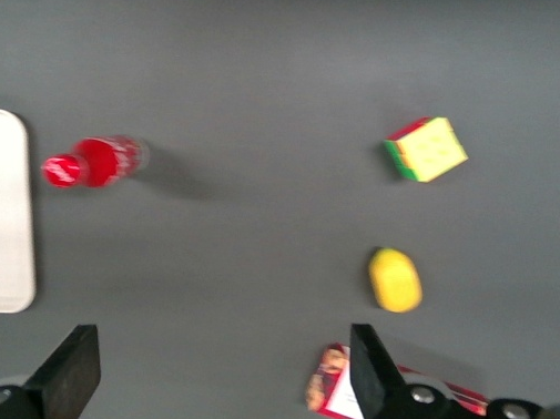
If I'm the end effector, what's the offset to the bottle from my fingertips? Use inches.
4.8 inches left, 1.8 inches up, 9.1 inches forward.
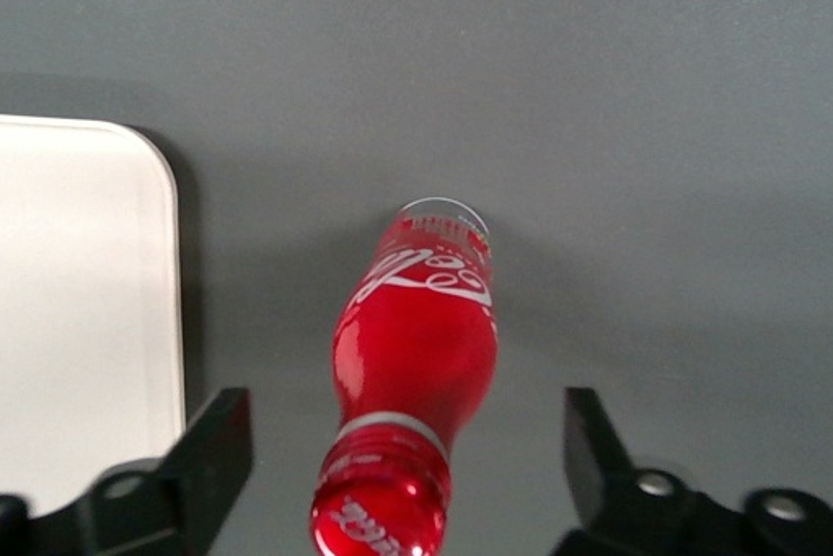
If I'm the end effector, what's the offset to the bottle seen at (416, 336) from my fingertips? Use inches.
0.1 inches right, 0.6 inches up, 0.4 inches forward.
